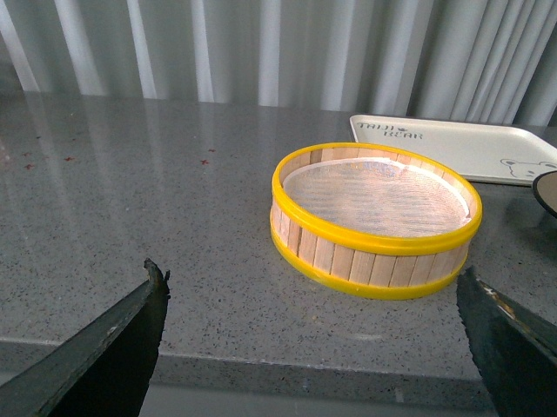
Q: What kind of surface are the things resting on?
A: They are on a smooth, speckled dark grey surface that looks like a stone countertop.
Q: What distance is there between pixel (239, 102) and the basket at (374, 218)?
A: approximately 57 cm
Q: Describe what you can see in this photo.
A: A round wooden tub with yellow bands around its top and bottom sits on a speckled dark grey surface. Behind it is a cream tray with dark edges, some lettering and a simple line drawing of an animal, and part of a dark round object shows at the right edge. Pale curtains hang in the background, and two dark gripper fingers reach in from the bottom corners.
